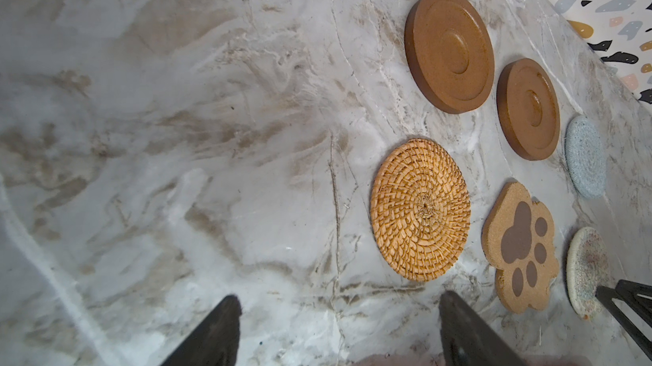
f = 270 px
In the comparison of the paw-shaped coaster near (517, 236) and the round woven rattan coaster near (419, 201), the gripper's nearest is the round woven rattan coaster.
